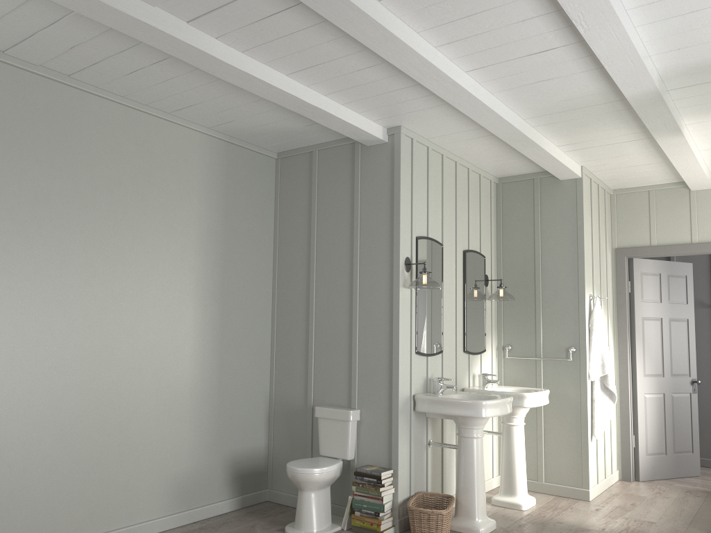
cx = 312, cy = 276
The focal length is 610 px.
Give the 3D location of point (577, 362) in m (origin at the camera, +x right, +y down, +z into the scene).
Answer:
(2.22, 0.72, 5.14)

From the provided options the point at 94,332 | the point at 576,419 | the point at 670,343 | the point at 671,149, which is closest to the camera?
the point at 94,332

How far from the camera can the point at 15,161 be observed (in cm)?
335

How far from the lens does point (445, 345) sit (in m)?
4.71

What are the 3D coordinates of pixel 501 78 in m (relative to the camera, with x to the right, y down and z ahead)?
(1.08, -1.13, 3.50)

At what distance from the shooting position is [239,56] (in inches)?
127

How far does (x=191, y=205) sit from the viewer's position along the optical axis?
14.2 feet

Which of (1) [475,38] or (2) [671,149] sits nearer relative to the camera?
(1) [475,38]

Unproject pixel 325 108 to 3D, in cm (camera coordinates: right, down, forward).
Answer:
(8, -104, 381)

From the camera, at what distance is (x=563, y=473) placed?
16.8 ft

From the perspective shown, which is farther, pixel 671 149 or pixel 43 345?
pixel 671 149

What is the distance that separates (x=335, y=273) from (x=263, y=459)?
61.4 inches

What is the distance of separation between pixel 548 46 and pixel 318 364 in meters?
2.63

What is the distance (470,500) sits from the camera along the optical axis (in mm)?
4140

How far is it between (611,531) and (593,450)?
104cm

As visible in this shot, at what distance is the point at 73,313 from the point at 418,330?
7.54 feet

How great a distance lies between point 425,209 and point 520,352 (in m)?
1.77

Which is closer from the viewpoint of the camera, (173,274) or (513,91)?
(513,91)

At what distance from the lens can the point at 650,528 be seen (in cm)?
430

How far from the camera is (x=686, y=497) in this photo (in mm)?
5185

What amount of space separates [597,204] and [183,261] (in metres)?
3.81

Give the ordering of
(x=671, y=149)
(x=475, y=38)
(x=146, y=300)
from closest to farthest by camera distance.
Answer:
(x=475, y=38) → (x=146, y=300) → (x=671, y=149)

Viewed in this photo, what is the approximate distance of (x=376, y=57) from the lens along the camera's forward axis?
3.27 metres
